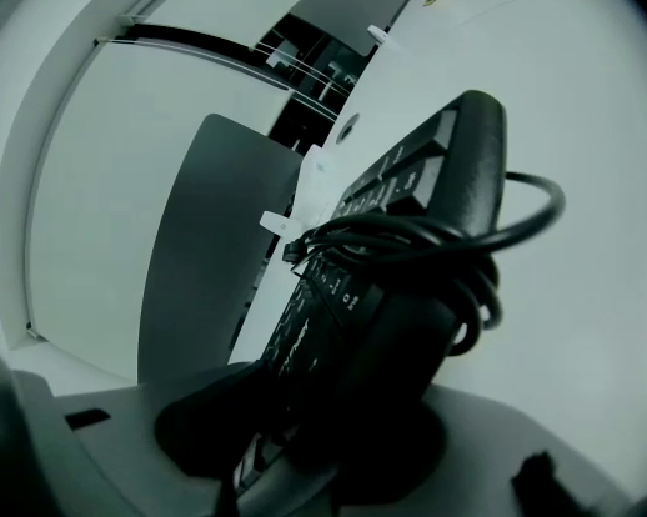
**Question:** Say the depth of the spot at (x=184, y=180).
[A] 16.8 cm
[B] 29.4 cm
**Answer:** B

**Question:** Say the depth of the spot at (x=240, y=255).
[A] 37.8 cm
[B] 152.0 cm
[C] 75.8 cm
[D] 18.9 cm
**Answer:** A

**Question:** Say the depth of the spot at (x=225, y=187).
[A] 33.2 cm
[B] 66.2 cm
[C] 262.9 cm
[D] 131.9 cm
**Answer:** A

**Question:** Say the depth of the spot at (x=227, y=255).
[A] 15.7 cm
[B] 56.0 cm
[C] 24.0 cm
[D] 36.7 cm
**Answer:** D

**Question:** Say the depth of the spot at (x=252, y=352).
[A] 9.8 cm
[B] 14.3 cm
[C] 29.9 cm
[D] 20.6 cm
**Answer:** C

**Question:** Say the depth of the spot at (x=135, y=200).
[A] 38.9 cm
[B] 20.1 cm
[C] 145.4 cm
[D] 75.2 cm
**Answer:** A

